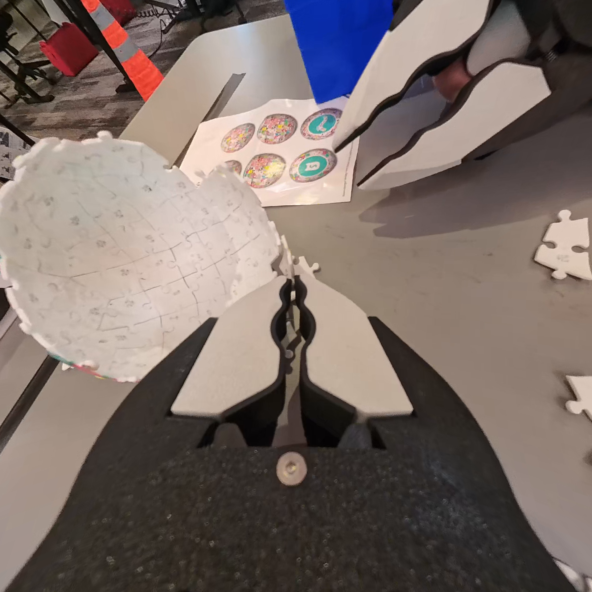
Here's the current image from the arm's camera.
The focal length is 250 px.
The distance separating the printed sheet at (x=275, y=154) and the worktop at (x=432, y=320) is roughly 22cm.
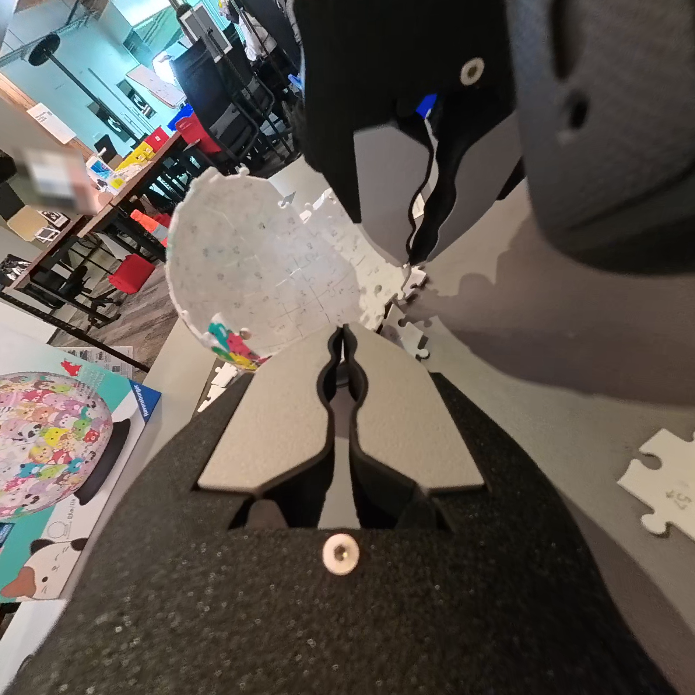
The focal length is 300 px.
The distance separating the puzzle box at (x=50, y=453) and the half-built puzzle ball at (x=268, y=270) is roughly 26cm.
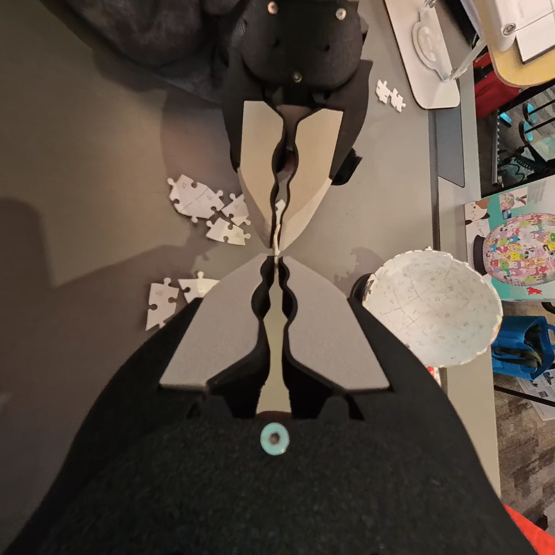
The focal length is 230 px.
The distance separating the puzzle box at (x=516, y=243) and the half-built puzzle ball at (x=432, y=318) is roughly 24cm.
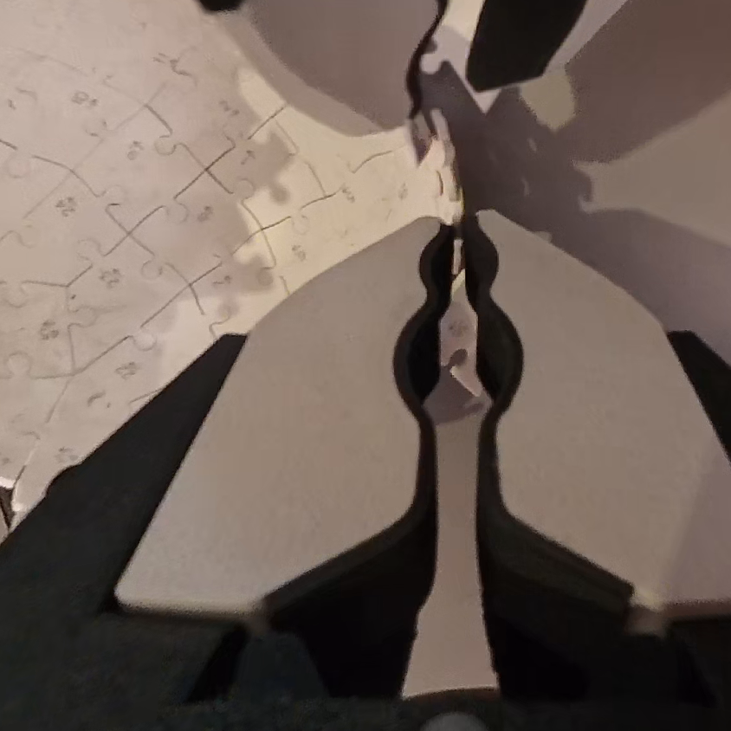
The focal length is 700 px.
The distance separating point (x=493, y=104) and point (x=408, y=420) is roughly 13cm.
